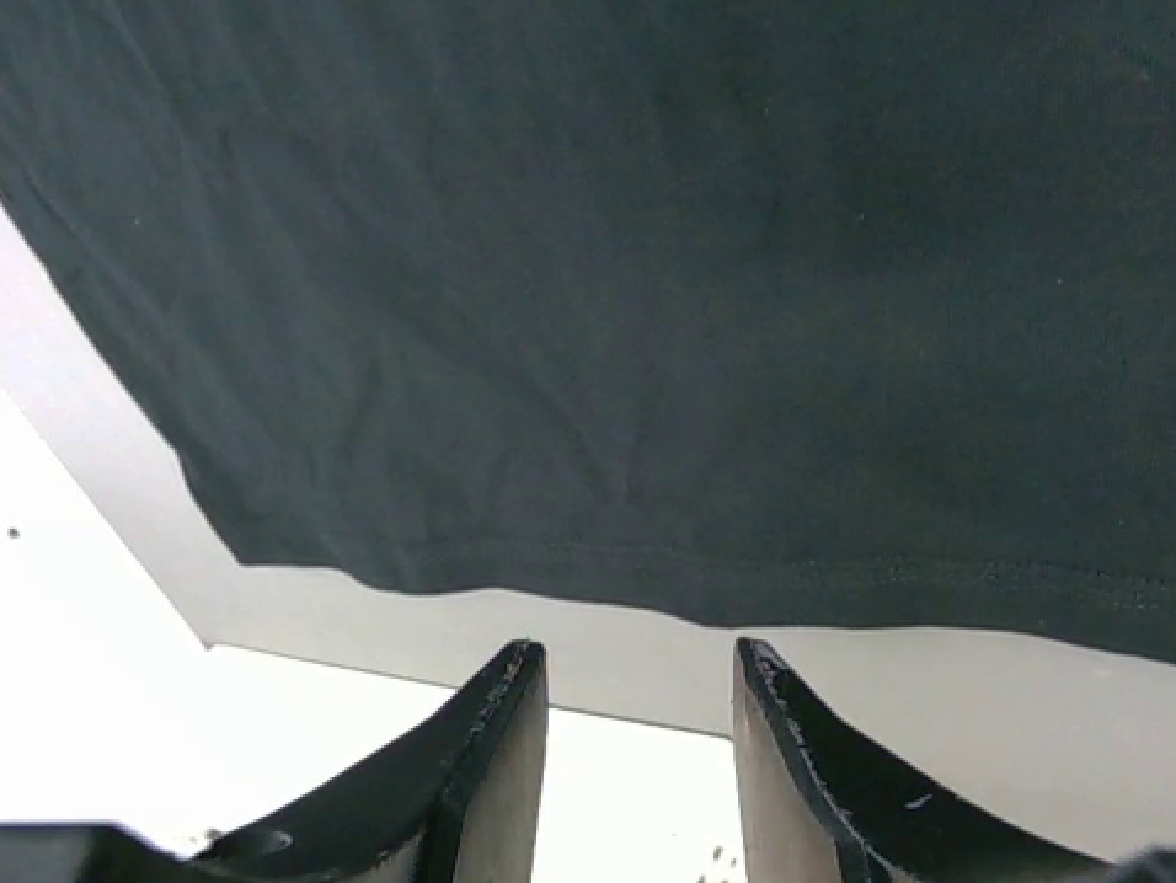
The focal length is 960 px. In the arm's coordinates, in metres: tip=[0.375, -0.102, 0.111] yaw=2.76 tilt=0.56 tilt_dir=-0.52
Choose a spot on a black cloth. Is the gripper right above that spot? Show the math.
Black cloth: pixel (854, 289)
Spot straight below the gripper: (865, 374)
Gap right in the image: about -0.005 m
Gap up in the image: about 0.018 m
Image right, in the arm's axes = (cos(yaw), sin(yaw)) = (cos(2.76), sin(2.76)) = (-0.928, 0.372)
Image up, in the arm's axes = (-sin(yaw), cos(yaw)) = (-0.372, -0.928)
Move = gap right * image right + gap up * image up = -0.005 * (-0.928, 0.372) + 0.018 * (-0.372, -0.928) = (-0.002, -0.019) m
Target = tip + move = (0.375, -0.102) + (-0.002, -0.019) = (0.373, -0.121) m
Length of the move = sqrt((-0.002)^2 + (-0.019)^2) = 0.019 m
Lined up (within 0.02 m)? 0.019 < 0.02, so yes
